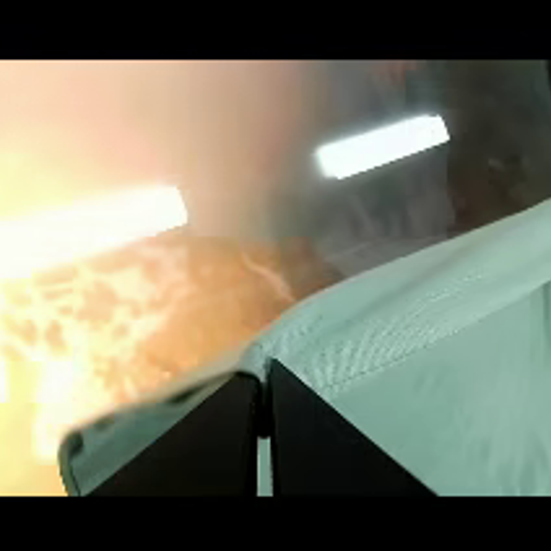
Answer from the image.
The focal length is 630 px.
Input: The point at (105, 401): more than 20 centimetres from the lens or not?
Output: yes
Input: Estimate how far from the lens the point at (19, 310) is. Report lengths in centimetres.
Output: 33.5
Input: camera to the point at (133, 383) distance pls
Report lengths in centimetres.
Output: 36.2
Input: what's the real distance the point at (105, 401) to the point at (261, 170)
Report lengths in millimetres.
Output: 170
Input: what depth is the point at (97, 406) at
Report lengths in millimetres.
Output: 349
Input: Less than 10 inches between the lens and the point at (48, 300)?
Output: no
